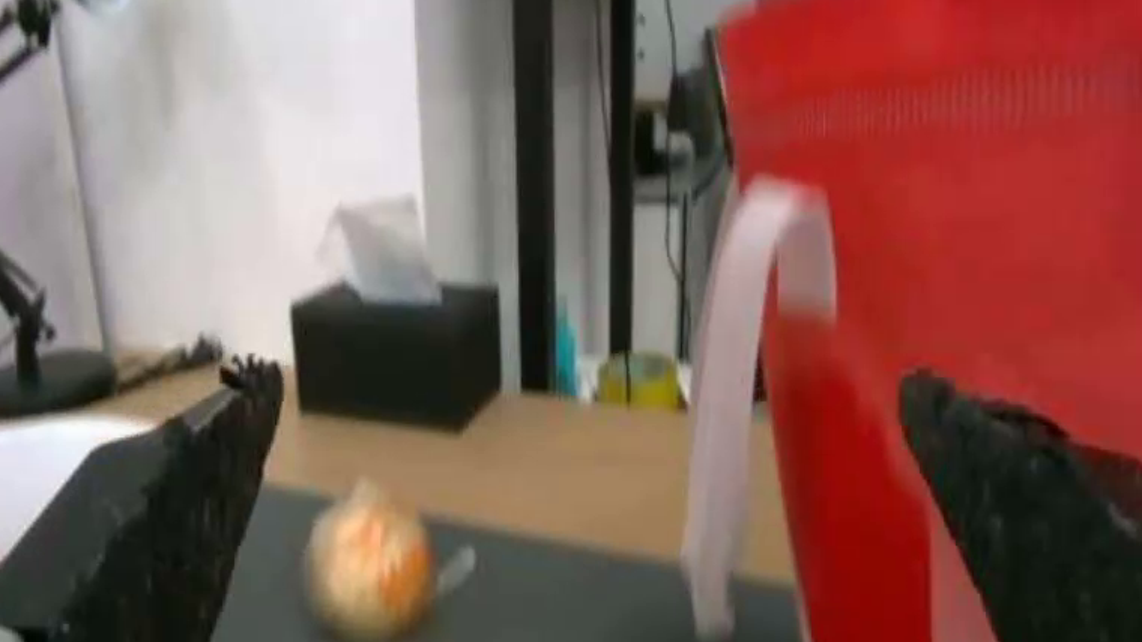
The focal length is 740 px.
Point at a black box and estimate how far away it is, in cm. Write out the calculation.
Location: (374, 361)
Edge pixels: (294, 355), (499, 358)
Size in pixels = sqrt((499 - 294)^2 + (358 - 355)^2) = 205 px
Real size ≈ 22.7 cm
Depth = focal length * real size / size in pixels = 740 * 22.7 / 205 = 81.9 cm
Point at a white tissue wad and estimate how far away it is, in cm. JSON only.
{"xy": [374, 248], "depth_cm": 78.0}
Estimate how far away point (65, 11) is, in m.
0.98
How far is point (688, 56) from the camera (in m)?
2.88
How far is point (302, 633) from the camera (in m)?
0.51
